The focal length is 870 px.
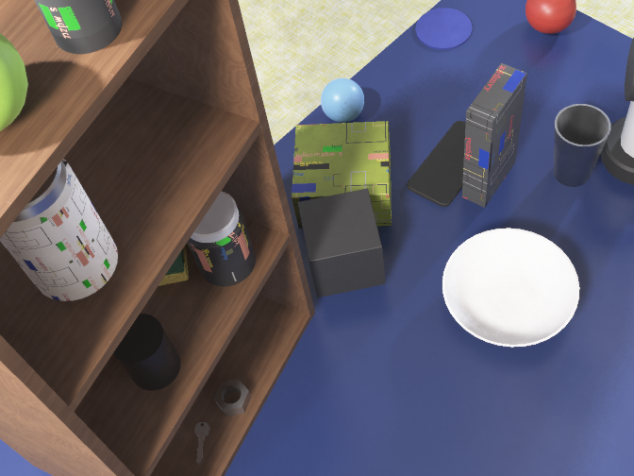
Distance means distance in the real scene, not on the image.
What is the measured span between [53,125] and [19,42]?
88 mm

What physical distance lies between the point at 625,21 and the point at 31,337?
1973mm

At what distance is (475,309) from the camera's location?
44.85 inches

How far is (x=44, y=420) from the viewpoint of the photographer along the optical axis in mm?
724

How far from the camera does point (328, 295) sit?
117.9 centimetres

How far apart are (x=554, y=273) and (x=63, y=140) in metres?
0.750

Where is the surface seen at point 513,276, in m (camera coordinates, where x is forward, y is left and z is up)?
(1.160, -0.265, -0.051)

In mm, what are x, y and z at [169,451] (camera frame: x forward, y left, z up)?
(1076, 181, -263)

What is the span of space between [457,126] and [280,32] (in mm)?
1185

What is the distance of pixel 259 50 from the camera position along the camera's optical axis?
2.348 metres

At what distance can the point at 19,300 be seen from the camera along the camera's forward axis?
744 millimetres

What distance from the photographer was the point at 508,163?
48.38 inches

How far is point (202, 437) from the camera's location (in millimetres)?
1077

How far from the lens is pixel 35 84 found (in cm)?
59.9

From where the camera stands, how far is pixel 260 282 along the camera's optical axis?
0.959m

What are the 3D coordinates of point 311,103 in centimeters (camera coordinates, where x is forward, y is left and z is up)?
(222.7, 1.3, 34.5)

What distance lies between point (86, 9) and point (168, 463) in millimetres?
648
